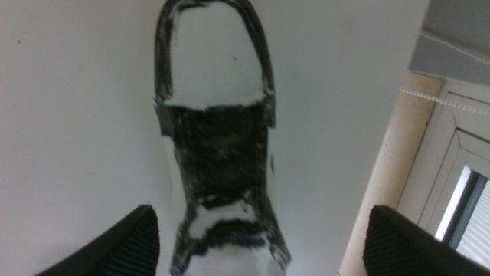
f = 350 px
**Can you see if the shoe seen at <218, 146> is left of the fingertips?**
Yes

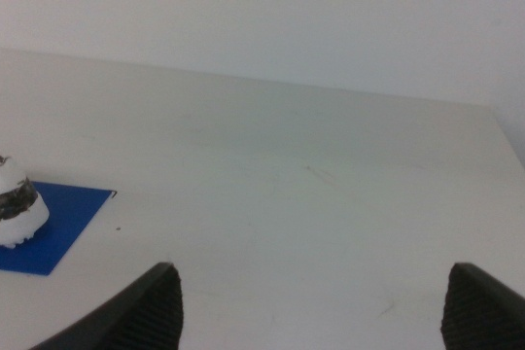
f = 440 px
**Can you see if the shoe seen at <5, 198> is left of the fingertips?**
Yes

